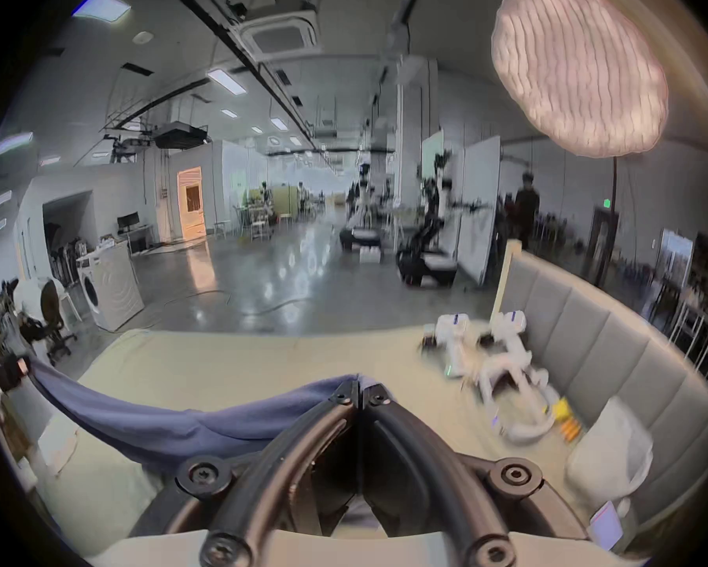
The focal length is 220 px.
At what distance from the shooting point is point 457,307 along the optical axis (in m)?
2.010

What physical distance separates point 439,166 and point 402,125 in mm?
3763

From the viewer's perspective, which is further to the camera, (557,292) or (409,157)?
(409,157)

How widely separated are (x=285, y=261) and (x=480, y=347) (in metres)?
3.224

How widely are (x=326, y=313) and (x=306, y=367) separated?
124.7 centimetres

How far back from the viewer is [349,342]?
83.8 cm

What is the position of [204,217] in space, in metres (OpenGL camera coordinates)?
(-4.635, 2.051, -5.758)

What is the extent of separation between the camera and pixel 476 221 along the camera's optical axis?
2461 mm

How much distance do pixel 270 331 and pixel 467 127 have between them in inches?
300.59

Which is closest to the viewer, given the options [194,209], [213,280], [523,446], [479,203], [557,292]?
[523,446]

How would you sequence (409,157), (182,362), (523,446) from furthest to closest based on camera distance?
(409,157) → (182,362) → (523,446)

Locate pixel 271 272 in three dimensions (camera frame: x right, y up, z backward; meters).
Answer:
(-1.156, 0.156, -3.001)

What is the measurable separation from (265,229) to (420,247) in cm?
459.8

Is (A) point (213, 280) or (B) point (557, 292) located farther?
(A) point (213, 280)

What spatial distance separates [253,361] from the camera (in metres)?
0.720

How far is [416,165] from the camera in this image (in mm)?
5041

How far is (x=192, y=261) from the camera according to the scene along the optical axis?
3.702 metres

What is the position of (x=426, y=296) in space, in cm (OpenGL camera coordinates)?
(76.6, -13.1, -226.3)

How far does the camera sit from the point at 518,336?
0.640 m

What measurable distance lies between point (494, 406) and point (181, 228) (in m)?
8.046

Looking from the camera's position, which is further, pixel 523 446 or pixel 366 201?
pixel 366 201

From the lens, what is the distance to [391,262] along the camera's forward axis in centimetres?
338.4

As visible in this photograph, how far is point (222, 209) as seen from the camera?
5775 millimetres
